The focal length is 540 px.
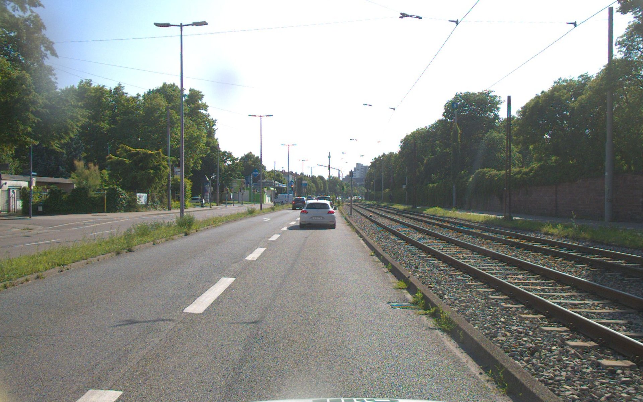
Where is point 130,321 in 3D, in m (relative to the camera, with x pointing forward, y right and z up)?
(6.54, -2.37, -1.43)

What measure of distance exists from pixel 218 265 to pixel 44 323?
5.76 m

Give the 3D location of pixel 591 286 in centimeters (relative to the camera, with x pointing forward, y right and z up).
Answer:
(888, 435, -139)

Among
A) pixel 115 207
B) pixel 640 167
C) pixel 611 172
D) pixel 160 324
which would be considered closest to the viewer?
pixel 160 324

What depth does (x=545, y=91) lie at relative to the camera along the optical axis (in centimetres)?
3475

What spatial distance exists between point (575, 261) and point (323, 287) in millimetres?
6458

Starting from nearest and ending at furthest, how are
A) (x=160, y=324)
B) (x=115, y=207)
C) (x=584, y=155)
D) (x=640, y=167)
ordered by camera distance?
1. (x=160, y=324)
2. (x=640, y=167)
3. (x=584, y=155)
4. (x=115, y=207)

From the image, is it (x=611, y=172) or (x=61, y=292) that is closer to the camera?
(x=61, y=292)

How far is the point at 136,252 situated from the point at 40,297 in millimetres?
6423

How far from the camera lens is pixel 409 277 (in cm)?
987

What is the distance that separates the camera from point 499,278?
1017cm

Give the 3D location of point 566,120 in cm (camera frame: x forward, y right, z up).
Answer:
(3156, 1401, 429)

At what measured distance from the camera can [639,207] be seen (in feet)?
84.7

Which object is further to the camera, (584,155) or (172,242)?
(584,155)

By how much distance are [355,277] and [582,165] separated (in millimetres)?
25943

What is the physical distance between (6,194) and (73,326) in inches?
1986

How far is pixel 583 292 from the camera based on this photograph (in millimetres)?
8790

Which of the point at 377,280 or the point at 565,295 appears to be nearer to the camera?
the point at 565,295

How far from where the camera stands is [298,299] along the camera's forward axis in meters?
8.19

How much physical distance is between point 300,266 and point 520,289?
16.0 ft

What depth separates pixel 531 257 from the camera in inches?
529

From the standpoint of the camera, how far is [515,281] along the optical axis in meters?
9.77

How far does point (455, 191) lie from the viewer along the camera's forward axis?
2356 inches
